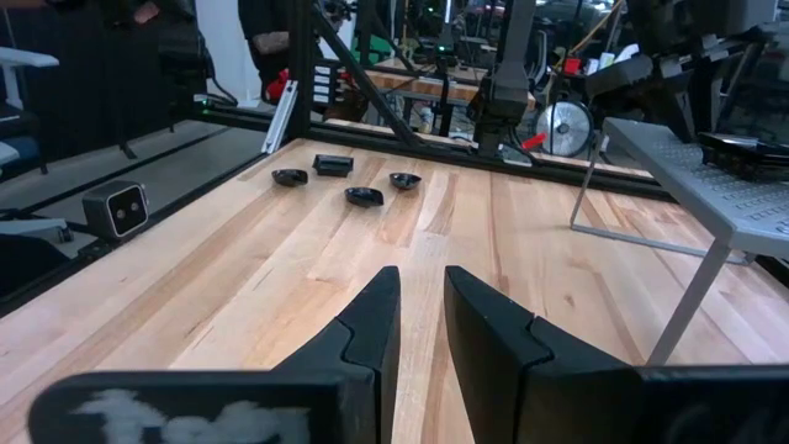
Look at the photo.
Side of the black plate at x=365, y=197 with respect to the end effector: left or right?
left
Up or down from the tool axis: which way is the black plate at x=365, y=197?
Down
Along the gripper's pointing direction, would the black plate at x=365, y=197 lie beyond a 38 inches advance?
No
